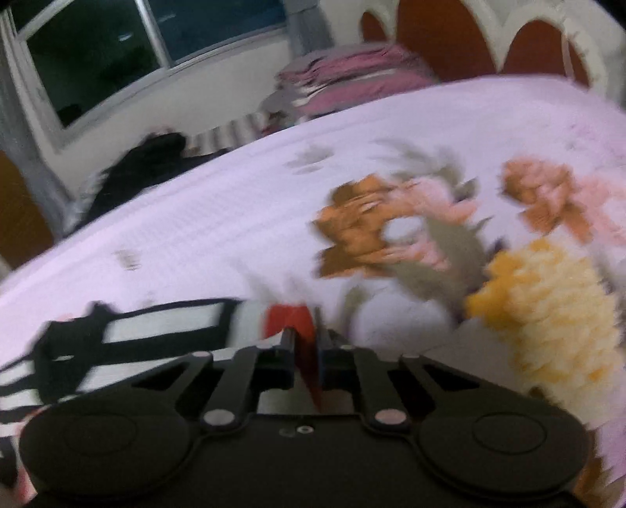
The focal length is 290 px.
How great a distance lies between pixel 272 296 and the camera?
194 millimetres

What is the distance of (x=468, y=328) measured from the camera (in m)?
0.142

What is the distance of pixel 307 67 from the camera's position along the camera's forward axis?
2.470ft

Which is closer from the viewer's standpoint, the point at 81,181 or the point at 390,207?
the point at 390,207

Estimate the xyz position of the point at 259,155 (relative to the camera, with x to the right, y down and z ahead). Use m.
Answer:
(-0.060, -0.136, 0.340)

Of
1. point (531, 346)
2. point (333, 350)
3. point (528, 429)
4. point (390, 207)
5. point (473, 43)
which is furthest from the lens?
point (473, 43)

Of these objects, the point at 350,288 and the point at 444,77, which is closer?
the point at 350,288

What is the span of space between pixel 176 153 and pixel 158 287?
1086mm

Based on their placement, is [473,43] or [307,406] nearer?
[307,406]

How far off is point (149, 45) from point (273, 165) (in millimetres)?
1649

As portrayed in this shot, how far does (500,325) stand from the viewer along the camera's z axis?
0.445 feet

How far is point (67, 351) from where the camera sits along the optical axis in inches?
7.81

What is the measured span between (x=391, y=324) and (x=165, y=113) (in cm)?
174.9

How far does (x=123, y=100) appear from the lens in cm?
124.2

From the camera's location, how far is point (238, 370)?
78 mm

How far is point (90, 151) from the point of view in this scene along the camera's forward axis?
1.331 metres

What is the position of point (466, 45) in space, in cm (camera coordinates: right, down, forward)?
(54.7, -75.5, 67.2)

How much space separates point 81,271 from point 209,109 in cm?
148.7

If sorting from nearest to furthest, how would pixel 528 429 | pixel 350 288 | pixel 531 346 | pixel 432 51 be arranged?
1. pixel 528 429
2. pixel 531 346
3. pixel 350 288
4. pixel 432 51

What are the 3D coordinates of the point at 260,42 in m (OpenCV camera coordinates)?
(-0.265, -1.258, 1.273)

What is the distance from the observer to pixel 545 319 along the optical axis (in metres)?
0.126

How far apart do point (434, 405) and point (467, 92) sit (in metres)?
0.447

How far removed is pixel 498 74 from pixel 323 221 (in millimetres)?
915
